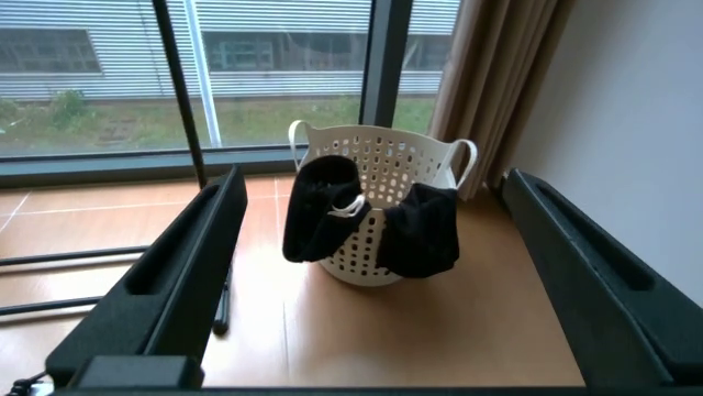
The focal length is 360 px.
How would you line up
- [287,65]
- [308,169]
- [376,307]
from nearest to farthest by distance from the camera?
[308,169] < [376,307] < [287,65]

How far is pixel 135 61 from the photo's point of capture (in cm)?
108.8

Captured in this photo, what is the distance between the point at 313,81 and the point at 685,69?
991 millimetres

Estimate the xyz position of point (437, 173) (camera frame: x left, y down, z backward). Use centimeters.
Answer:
(-25.0, -7.3, -101.0)

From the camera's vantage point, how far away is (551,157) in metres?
1.11

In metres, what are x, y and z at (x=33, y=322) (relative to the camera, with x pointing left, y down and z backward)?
(0.761, 0.298, -0.851)

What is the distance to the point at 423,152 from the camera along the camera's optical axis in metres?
1.03

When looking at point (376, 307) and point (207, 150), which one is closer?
point (376, 307)

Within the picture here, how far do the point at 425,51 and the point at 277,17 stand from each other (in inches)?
19.91

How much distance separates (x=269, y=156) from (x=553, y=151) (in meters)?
0.96

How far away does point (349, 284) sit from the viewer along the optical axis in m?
1.00

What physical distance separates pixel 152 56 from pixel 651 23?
133.0cm

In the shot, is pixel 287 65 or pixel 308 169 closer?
pixel 308 169

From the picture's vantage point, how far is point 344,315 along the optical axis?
3.036 feet

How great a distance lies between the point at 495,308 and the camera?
0.98 meters

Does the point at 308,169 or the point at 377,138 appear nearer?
the point at 308,169

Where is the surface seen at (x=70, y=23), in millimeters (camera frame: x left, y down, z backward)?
(781, -492, -990)

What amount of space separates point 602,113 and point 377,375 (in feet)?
2.89

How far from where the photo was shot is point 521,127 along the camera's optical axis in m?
1.17

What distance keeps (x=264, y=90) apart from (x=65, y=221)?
0.74 m

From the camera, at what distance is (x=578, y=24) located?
985 mm

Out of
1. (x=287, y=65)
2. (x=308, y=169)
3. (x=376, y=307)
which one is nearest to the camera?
(x=308, y=169)

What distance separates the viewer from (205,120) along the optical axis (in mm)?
1262
